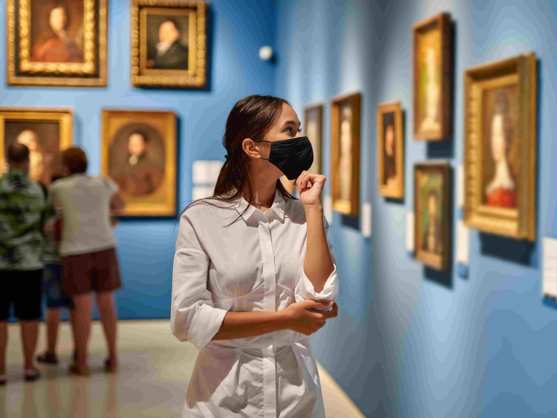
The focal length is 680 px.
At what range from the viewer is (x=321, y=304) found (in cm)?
190

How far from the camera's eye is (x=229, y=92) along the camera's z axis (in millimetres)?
8959

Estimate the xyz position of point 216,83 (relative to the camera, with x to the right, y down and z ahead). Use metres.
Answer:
(-0.81, -1.64, 8.91)

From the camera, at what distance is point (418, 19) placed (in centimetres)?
400

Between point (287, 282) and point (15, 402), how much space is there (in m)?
4.39

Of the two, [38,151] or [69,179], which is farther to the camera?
[38,151]

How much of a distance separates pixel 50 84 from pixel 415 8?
5855 mm

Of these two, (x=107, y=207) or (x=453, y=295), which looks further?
(x=107, y=207)

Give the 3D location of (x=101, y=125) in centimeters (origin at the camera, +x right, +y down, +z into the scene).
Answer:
(-223, -105, 864)

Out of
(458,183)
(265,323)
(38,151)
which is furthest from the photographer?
(38,151)

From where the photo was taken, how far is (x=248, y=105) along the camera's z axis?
2.02 metres

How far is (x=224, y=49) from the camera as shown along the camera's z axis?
29.2 feet

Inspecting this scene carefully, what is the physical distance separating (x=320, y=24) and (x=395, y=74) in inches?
89.0

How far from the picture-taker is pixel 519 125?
9.06 feet

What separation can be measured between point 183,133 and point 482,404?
6379 millimetres

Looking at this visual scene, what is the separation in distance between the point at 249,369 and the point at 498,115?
5.49 feet

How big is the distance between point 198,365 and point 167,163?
6850 mm

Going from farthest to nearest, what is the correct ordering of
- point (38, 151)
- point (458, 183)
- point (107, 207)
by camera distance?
point (38, 151) → point (107, 207) → point (458, 183)

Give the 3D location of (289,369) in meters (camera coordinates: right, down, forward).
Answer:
(0.03, 0.47, 2.01)

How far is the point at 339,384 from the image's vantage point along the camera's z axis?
5.87m

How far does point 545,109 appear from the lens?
102 inches

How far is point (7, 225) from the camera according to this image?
19.2 feet

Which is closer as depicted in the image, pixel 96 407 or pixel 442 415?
pixel 442 415
